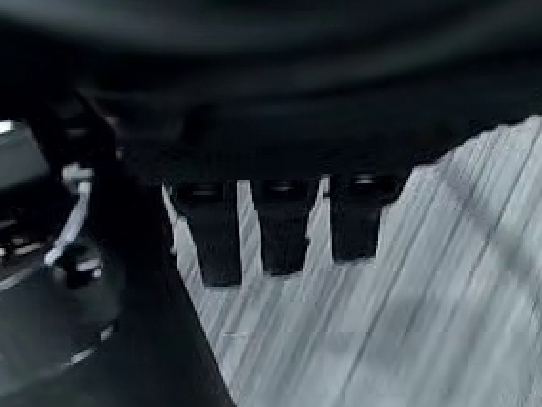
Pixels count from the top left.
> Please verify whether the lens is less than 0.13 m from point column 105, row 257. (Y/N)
Y
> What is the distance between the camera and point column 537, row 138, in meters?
About 0.528 m.
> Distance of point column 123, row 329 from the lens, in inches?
It's about 2.9 in away.
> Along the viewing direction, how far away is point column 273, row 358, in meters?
0.539 m.
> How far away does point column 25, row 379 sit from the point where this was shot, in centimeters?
7.0 cm from the camera.
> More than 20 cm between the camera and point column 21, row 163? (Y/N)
N
